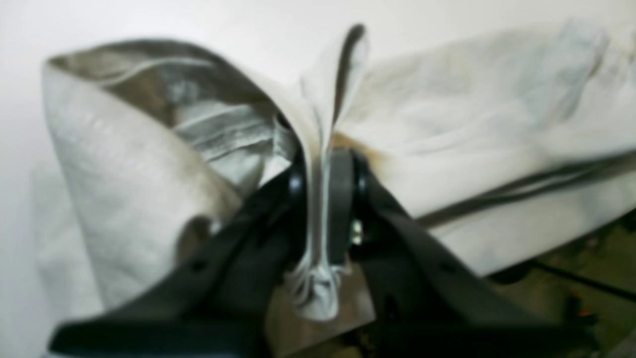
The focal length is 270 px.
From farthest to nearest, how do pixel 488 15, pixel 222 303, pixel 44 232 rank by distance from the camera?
pixel 488 15, pixel 44 232, pixel 222 303

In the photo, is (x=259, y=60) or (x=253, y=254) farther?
(x=259, y=60)

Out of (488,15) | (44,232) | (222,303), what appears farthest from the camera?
(488,15)

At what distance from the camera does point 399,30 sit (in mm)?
178

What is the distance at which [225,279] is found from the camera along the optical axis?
0.203 ft

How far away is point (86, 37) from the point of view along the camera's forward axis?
143 mm

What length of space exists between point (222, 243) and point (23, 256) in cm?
14.3

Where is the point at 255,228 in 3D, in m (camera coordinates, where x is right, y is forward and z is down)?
(-0.020, 0.078, 0.014)

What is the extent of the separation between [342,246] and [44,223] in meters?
0.149

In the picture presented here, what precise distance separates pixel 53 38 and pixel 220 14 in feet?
0.287

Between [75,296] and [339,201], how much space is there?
140 millimetres

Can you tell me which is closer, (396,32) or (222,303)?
(222,303)

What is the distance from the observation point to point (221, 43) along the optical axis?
159 millimetres

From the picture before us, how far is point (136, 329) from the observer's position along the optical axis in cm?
4.2

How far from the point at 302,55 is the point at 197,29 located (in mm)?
62

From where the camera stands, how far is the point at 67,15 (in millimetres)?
140

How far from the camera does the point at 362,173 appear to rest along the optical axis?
0.327ft

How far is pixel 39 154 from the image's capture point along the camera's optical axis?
0.458 feet

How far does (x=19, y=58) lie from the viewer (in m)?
0.137

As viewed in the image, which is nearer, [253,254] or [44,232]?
[253,254]

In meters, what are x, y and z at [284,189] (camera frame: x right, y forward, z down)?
(-0.014, 0.098, 0.003)

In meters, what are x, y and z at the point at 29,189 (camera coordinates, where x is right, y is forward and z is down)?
(-0.150, 0.135, 0.004)
